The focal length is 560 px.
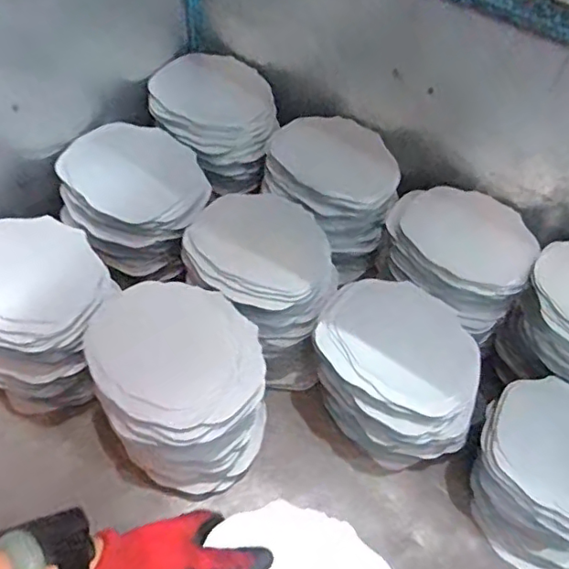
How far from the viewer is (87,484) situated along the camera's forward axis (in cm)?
61.4

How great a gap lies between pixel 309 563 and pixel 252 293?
0.854ft

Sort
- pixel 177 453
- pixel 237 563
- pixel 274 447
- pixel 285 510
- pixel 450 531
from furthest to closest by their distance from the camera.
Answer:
pixel 274 447, pixel 450 531, pixel 177 453, pixel 285 510, pixel 237 563

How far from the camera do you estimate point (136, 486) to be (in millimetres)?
611

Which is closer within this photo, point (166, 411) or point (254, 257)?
point (166, 411)

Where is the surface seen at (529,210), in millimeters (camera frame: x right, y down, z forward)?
(285, -86, 653)

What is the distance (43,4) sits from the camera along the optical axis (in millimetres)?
535

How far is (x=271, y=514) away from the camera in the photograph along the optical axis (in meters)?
0.486

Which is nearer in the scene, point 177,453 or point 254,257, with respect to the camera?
point 177,453

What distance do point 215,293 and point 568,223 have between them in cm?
40.7

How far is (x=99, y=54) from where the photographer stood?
628 mm

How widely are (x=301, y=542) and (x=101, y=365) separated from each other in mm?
242

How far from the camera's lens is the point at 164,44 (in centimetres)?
70.3

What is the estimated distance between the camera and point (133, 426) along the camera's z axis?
0.512 meters

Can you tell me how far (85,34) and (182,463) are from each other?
1.509 ft

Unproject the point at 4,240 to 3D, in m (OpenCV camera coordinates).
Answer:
(-0.291, -0.046, 0.583)

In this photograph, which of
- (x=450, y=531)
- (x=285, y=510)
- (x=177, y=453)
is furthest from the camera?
(x=450, y=531)

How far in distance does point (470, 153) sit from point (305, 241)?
0.224 metres

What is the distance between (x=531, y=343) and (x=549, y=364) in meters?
0.028

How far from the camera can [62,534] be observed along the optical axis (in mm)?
434

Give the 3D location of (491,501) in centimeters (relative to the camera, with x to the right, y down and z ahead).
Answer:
(21.6, 22.6, 58.5)

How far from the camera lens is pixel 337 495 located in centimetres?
62.9

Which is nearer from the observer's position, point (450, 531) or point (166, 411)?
point (166, 411)
